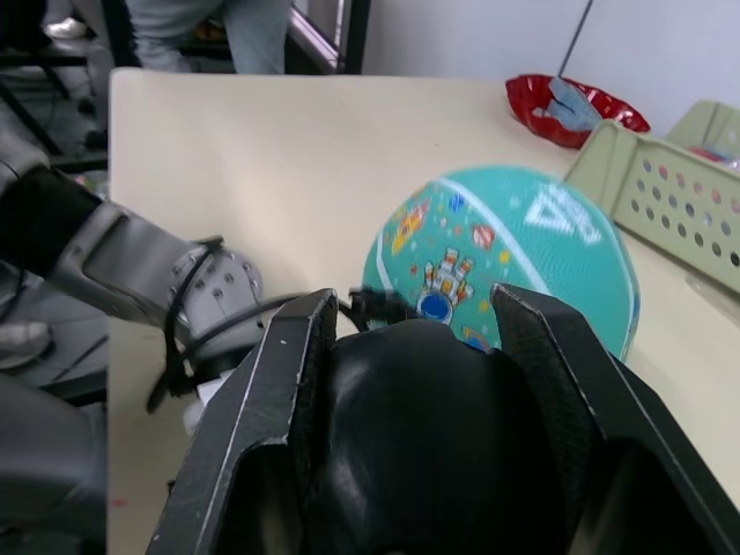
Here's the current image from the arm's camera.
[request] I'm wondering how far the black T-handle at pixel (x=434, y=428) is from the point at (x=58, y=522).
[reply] Approx. 50.2 cm.
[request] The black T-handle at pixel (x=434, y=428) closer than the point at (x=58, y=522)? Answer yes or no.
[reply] Yes.
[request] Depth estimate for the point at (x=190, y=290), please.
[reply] Approx. 26.2 cm.
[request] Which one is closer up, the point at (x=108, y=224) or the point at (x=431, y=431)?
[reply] The point at (x=431, y=431).
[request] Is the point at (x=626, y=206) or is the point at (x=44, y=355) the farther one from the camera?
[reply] The point at (x=44, y=355).
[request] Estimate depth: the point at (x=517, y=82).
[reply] Approx. 75.5 cm.
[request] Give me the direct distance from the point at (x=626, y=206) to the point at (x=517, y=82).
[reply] Approx. 35.8 cm.
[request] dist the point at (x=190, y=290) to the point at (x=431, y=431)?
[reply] Approx. 22.5 cm.
